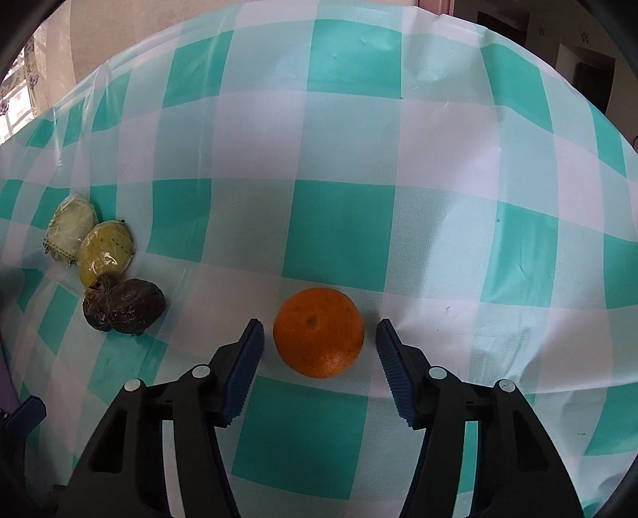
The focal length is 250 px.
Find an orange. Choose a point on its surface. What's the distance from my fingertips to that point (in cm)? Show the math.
Where the fingertips would meet: at (322, 331), depth ≈ 12.9 cm
Orange: at (318, 333), depth ≈ 9.6 cm
Ahead = object depth - fingertip depth = 9.6 - 12.9 = -3.3 cm
Right of the fingertips ≈ -0.2 cm
Down from the fingertips ≈ -0.9 cm
Distance = √(ahead² + right² + down²) = √((-3.3)² + (-0.2)² + (-0.9)²) = 3.4 cm
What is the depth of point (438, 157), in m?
0.110
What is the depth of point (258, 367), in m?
0.113
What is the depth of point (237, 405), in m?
0.073
